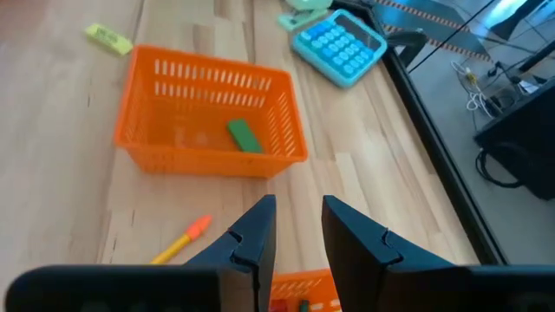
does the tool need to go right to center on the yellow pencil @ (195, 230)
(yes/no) No
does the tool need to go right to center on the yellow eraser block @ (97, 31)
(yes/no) No
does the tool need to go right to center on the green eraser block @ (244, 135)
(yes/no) No
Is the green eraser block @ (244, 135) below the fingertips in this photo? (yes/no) No
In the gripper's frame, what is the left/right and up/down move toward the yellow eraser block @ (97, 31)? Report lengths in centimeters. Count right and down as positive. [-21.0, -7.9]
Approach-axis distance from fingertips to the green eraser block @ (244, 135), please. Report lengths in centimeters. 19.2
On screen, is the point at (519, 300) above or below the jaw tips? Below
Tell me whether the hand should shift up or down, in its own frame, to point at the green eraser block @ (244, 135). down
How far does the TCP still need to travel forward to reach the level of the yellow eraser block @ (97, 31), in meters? 0.247
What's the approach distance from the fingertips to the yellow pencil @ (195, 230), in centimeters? 10.0
